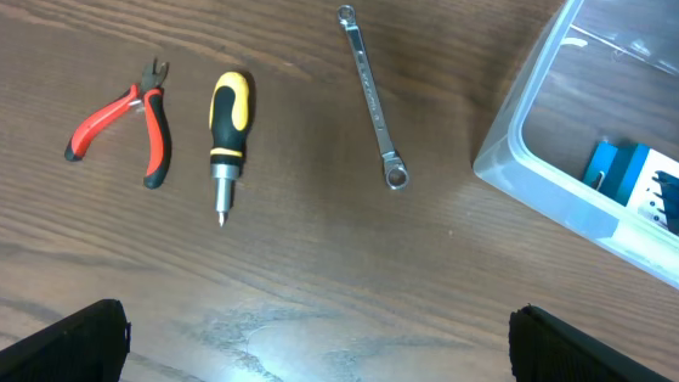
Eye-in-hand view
Question: Could you tell me how long the yellow-and-black screwdriver is in the real world? Roughly is fine.
Answer: 108 mm

Question: The yellow-and-black screwdriver width? Roughly is fine.
Answer: 24 mm

Question: Estimate how far from the lens the silver wrench is. Roughly is fine.
Answer: 320 mm

